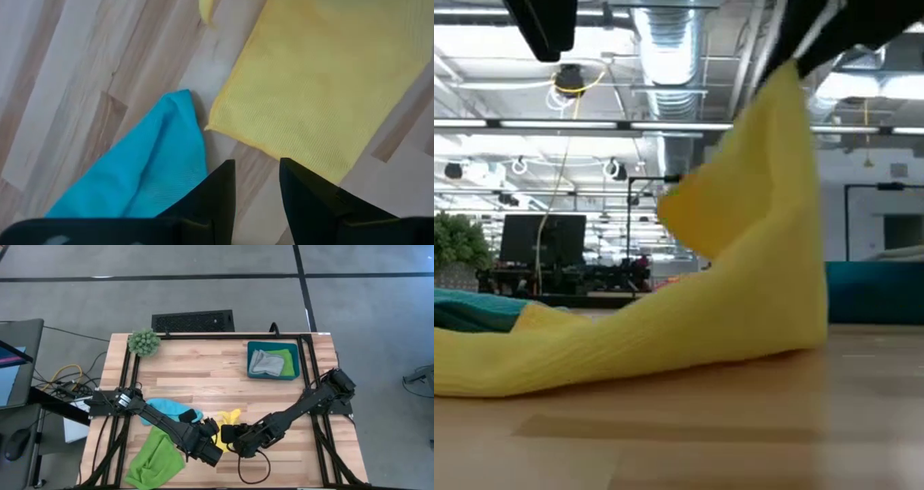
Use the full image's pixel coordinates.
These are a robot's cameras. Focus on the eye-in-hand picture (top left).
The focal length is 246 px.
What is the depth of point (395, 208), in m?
0.232
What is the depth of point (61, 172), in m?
0.313
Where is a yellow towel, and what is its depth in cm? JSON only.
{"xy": [330, 79], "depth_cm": 22.5}
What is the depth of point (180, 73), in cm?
26.7
